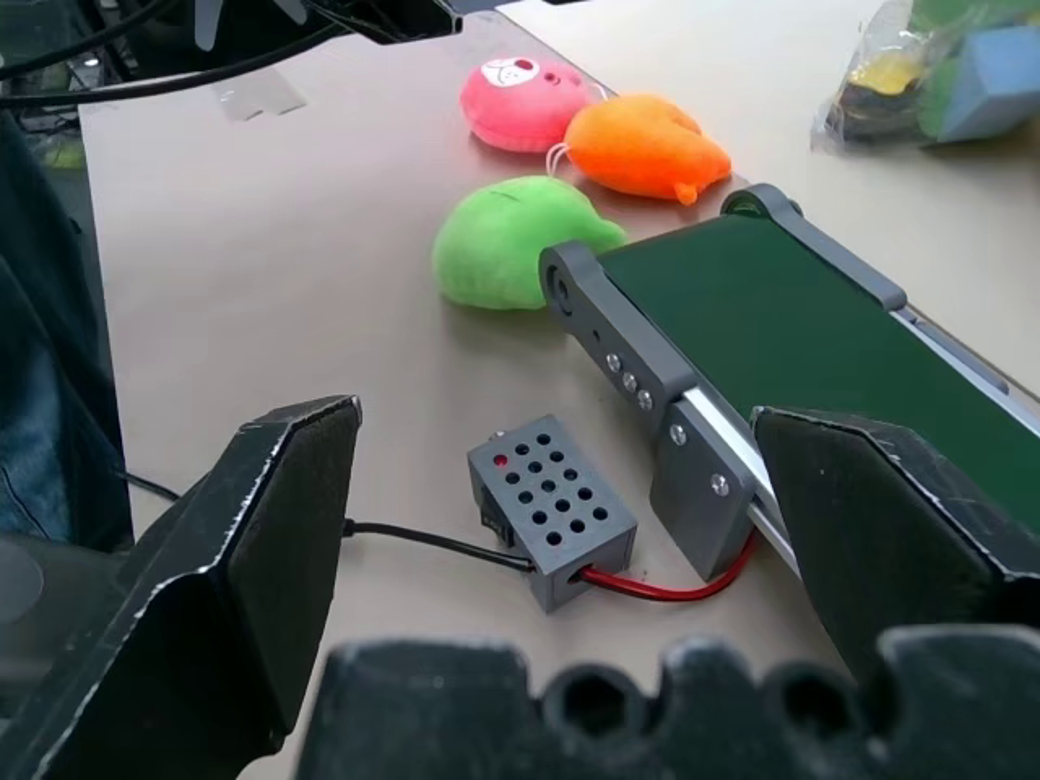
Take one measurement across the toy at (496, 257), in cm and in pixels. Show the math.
Physical size ≈ 8.9 cm
Endpoints: (445, 297), (579, 193)
Size in pixels = √((579 − 445)² + (297 − 193)²) = 170 px
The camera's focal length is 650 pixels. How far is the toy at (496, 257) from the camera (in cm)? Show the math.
Distance = focal length × physical size / size in pixels = 650 × 8.9 / 170 = 34.0 cm
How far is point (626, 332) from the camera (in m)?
0.244
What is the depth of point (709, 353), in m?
0.237
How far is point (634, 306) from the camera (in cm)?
25.9
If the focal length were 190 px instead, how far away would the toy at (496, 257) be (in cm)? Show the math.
Distance = focal length × physical size / size in pixels = 190 × 8.9 / 170 = 9.9 cm
